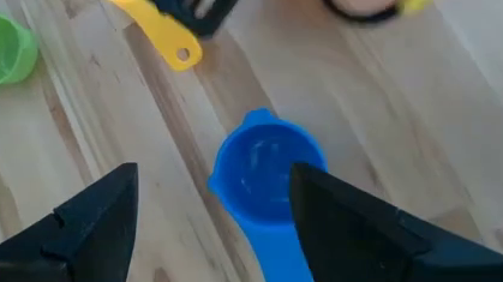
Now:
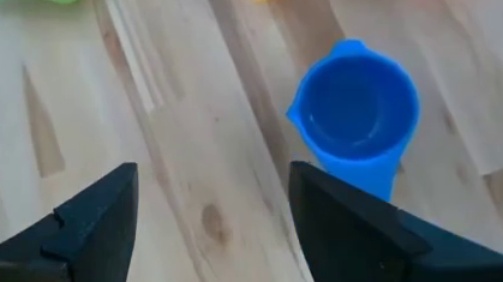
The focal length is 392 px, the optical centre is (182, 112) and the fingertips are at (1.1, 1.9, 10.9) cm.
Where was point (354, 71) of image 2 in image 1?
[266, 138]
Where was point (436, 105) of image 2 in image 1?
[359, 158]
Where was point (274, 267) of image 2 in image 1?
out of view
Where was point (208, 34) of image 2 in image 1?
[143, 102]
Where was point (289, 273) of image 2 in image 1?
out of view
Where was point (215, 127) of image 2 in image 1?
[157, 192]
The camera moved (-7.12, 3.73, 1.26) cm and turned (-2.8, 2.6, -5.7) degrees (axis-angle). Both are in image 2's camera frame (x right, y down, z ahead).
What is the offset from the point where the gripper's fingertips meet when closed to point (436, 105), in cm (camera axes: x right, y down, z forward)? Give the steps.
In image 1: (359, 158)
Lens distortion: small
Corrected for the turn = (359, 158) rotated by (2.8, -2.6, 5.7) degrees = (333, 154)
Disparity in x = 333 - 436 = -103 px
Pixels from centre = 333 - 182 = 151 px
Depth = (focal length · move right - pixels from centre · move ahead) / disparity = (392 · (-7.12) - 151 · 1.26) / (-103) = (-2791.04 - 190.26) / (-103) = -2981.3 / (-103) = 28.9 cm
Right of the camera ≈ 18.9 cm
Down from the camera ≈ -0.5 cm
Offset = (right, down, depth) - fingertips = (18.9, -0.5, 28.9) - (1.1, 1.9, 10.9) = (17.8, -2.4, 18.0) cm
Between the fingers? no
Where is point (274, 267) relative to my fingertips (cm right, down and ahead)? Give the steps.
In image 1: out of view, so can't triangulate
Depth ≈ 31.2 cm
Right of the camera = (x - centre x) · depth / focal length = (274 - 182) · 31.2 / 392 = 7.3 cm
Down from the camera = (y - centre y) · depth / focal length = (267 - 112) · 31.2 / 392 = 12.3 cm
Offset = (right, down, depth) - fingertips = (7.3, 12.3, 31.2) - (1.1, 1.9, 10.9) = (6.2, 10.4, 20.3) cm
Between the fingers? no
